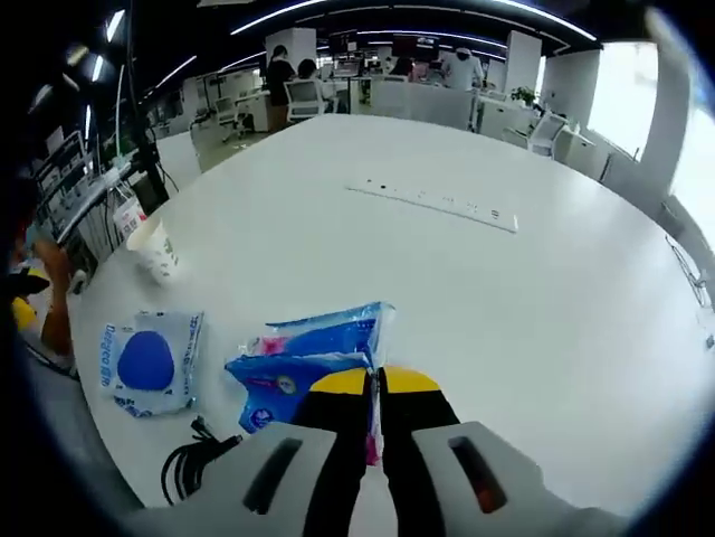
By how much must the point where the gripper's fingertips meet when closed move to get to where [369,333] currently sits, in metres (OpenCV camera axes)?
(-0.010, -0.011, 0.015)

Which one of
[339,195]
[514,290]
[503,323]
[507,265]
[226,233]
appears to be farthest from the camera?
[339,195]

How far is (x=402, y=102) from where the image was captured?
85.5 centimetres

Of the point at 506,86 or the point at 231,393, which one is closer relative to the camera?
the point at 231,393

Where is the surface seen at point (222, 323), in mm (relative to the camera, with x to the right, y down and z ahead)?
(-153, 66, 211)

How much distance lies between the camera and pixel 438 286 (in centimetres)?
24.6

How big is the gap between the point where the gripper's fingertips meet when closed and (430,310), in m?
0.111

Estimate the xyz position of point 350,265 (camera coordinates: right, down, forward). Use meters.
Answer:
(-0.019, 0.004, 0.269)

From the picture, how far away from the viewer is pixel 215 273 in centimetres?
26.0

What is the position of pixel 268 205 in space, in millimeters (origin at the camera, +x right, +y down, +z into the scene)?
(-165, -95, 365)

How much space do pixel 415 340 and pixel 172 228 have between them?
0.458 metres

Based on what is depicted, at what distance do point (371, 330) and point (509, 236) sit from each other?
277 mm

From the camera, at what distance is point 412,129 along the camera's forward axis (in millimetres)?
694

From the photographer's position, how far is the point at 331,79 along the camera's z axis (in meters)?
2.577

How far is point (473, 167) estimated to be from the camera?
1.570 feet

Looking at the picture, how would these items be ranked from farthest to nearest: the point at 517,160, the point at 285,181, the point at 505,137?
the point at 505,137 > the point at 517,160 > the point at 285,181

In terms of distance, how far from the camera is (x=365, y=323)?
0.495 feet

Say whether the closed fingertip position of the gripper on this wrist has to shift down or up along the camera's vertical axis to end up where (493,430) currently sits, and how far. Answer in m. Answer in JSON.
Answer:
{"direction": "down", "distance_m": 0.085}

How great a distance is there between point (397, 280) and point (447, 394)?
13.0 cm

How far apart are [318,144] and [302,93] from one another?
2.311 meters

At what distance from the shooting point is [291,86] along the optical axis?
206.6 cm

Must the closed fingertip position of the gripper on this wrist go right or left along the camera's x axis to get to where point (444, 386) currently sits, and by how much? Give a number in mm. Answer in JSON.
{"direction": "right", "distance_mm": 53}

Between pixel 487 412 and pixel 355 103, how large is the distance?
13.966ft

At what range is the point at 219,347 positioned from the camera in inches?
7.57

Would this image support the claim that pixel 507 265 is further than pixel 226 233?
No

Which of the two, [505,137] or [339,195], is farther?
[505,137]

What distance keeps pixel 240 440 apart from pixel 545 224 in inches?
20.11
